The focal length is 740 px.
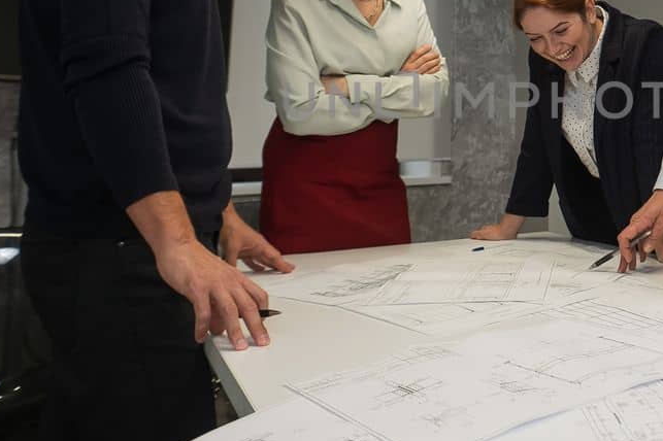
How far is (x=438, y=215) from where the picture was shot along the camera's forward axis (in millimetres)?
4647

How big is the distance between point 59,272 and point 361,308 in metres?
0.44

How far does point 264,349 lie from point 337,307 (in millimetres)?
230

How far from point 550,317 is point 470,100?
3763mm

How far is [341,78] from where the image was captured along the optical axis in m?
2.01

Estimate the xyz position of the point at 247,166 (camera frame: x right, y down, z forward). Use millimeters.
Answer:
(-405, -304, 4120)

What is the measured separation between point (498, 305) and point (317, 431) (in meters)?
0.53

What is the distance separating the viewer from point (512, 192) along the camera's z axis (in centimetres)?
212

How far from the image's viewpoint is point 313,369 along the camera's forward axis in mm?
935

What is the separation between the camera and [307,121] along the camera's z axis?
2.01m

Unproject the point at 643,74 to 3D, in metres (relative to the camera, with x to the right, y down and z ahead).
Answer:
(0.82, -0.38, 1.81)

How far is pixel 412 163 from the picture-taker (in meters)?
3.77

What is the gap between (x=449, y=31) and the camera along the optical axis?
15.0 feet

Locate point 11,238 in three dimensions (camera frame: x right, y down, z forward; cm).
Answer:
(-71, 2, 199)

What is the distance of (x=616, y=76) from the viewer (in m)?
1.86

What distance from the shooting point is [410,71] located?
2103 millimetres

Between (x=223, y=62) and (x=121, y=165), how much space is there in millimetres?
366

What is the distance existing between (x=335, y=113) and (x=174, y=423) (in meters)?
1.05
